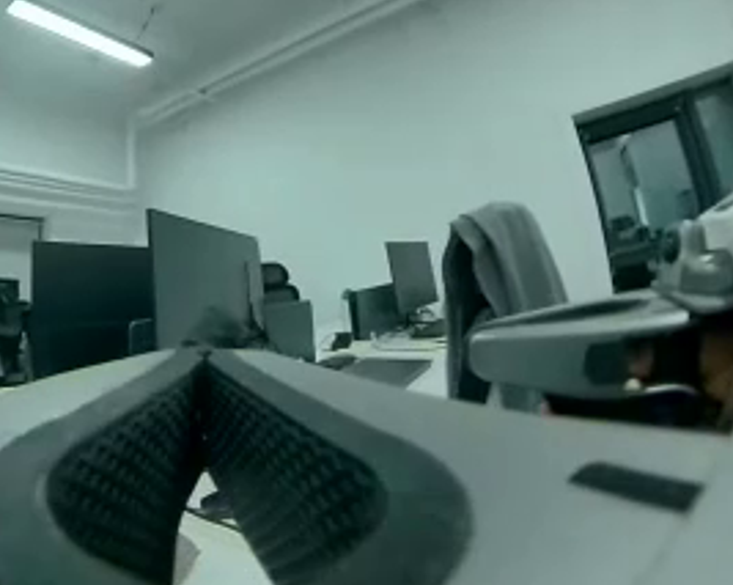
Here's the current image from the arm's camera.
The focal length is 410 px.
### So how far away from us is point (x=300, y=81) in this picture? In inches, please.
around 113.2 in

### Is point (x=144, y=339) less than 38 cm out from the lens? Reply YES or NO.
NO

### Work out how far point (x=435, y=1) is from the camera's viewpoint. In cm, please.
around 251.1 cm

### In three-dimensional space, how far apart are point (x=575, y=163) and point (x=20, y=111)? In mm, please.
around 4148 mm

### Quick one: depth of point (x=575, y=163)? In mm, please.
around 2451 mm

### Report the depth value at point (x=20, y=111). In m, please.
around 2.405 m

